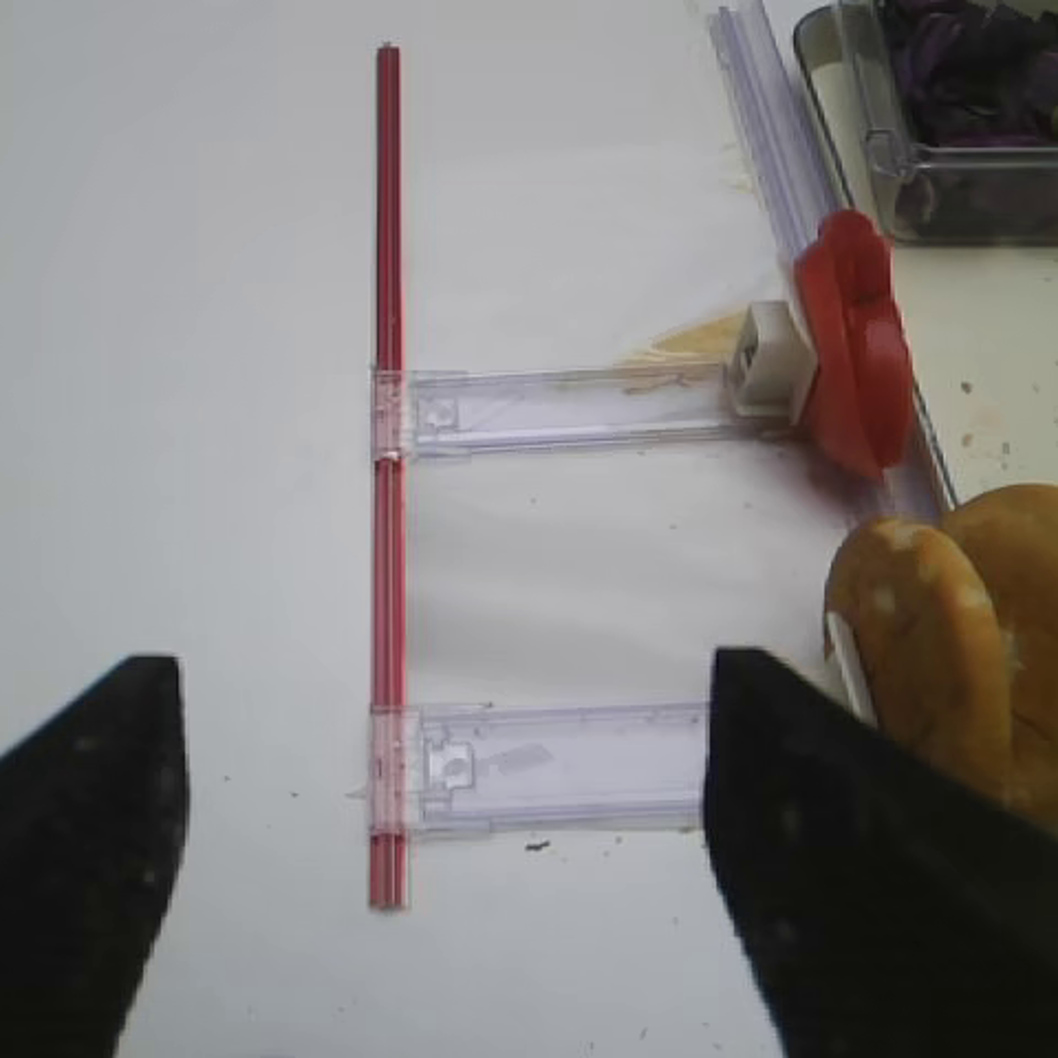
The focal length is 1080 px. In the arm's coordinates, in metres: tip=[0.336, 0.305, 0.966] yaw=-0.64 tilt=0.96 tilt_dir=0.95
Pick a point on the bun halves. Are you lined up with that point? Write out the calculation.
Bun halves: pixel (999, 651)
Going straight down, the gripper lands at: (454, 1009)
Gap right in the image ≈ 0.125 m
Gap up in the image ≈ 0.060 m
Image right, in the arm's axes = (cos(yaw), sin(yaw)) = (cos(-0.64), sin(-0.64)) = (0.802, -0.597)
Image up, in the arm's axes = (-sin(yaw), cos(yaw)) = (0.597, 0.802)
Move = gap right × image right + gap up × image up = 0.125 × (0.802, -0.597) + 0.060 × (0.597, 0.802) = (0.136, -0.027) m
New position = tip + move = (0.336, 0.305) + (0.136, -0.027) = (0.472, 0.278) m
Length of the move = √(0.136² + (-0.027)²) = 0.139 m
Lined up (within 0.02 m)? 0.139 ≥ 0.02, so no
